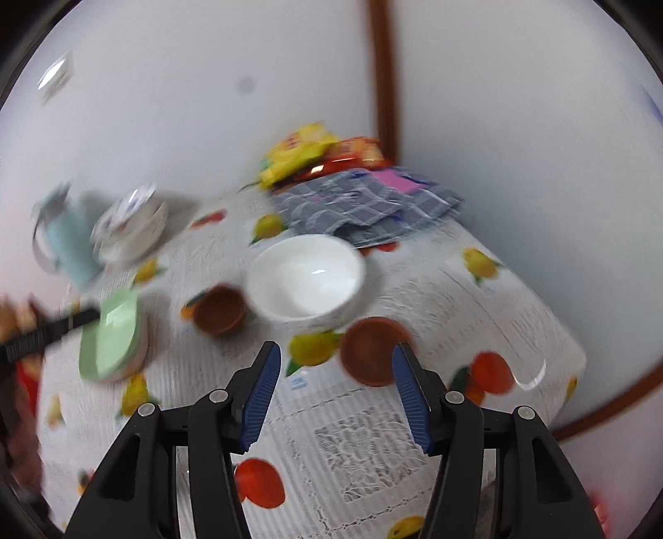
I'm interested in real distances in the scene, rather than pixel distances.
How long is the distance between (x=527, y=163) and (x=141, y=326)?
2.079 feet

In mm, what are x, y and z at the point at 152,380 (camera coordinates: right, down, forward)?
(-225, 119, 236)

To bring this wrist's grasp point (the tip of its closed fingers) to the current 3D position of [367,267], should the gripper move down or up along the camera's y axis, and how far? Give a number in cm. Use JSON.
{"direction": "up", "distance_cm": 5.7}

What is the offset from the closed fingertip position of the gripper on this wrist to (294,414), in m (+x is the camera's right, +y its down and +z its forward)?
(-0.040, 0.086, 0.084)

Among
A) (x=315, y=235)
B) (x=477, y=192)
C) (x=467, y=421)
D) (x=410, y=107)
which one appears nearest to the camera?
(x=467, y=421)

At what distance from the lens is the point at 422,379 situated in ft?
0.28

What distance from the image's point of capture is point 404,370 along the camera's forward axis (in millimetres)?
95

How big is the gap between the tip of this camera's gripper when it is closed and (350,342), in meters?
0.11

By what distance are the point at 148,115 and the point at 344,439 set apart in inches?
26.95

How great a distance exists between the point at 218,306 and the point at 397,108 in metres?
0.64

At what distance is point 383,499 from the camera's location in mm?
152

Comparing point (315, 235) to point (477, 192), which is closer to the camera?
point (315, 235)

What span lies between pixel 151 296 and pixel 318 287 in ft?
0.90

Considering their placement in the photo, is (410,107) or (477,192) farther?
(410,107)

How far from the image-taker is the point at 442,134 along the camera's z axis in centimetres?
46.8

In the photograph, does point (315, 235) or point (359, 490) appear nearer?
point (359, 490)

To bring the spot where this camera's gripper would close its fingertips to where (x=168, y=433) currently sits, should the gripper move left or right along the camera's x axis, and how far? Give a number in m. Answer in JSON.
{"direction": "left", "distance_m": 0.051}

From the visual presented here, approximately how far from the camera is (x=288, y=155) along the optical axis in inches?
18.17

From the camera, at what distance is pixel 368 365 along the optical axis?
227 mm

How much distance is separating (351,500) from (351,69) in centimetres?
79.5

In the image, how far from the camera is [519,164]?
325 mm

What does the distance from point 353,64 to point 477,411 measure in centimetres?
72.4

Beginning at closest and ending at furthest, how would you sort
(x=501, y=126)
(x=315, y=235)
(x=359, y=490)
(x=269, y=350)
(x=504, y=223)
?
(x=269, y=350)
(x=359, y=490)
(x=315, y=235)
(x=501, y=126)
(x=504, y=223)

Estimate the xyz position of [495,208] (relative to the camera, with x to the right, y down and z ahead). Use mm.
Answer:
(317, -148, 423)

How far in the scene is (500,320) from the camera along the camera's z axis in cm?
25.0

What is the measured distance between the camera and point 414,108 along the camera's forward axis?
50.5cm

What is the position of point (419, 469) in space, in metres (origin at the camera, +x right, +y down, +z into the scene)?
(0.071, 0.158, 0.166)
